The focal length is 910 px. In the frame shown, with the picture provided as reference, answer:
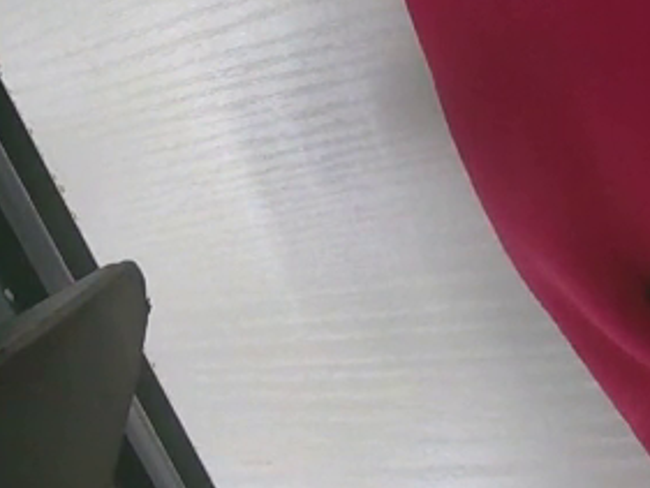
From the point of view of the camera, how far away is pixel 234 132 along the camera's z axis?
0.582 ft

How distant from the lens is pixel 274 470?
0.729ft

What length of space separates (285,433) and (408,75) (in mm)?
98

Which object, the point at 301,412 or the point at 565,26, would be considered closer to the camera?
the point at 565,26

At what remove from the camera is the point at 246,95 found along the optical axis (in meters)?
0.172

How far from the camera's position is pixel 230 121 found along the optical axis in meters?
0.177

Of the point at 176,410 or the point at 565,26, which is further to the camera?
the point at 176,410

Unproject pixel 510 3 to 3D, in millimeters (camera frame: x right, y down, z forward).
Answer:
(28, -36, 131)

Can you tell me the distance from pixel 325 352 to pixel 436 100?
0.219 ft

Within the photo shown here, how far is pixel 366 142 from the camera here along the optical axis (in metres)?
0.162

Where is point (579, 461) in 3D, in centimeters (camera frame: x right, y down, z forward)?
(4.9, 4.2, 17.2)

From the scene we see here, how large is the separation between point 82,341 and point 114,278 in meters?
0.016

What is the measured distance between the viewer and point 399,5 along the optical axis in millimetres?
146

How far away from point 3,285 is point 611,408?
0.519ft

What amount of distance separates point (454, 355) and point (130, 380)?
63 millimetres

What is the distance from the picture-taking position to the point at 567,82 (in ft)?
0.431

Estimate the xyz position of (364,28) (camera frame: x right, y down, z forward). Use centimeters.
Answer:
(0.7, -3.6, 15.1)

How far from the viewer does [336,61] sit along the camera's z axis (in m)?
0.157

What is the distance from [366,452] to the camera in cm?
20.2
